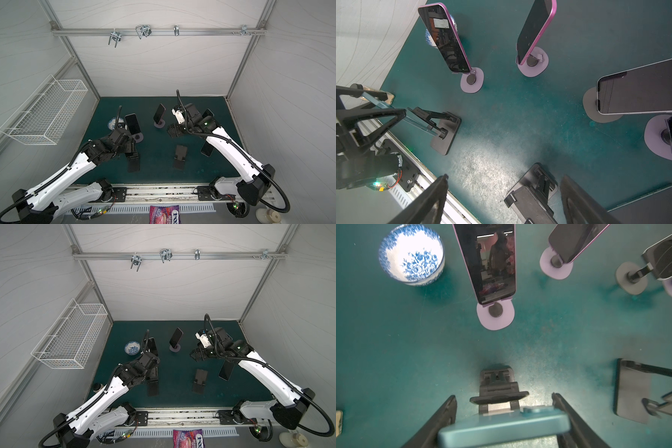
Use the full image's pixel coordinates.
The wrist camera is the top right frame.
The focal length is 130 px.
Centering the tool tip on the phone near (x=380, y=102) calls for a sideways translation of 19.4 cm to the left.
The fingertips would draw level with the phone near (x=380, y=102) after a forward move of 12.2 cm.
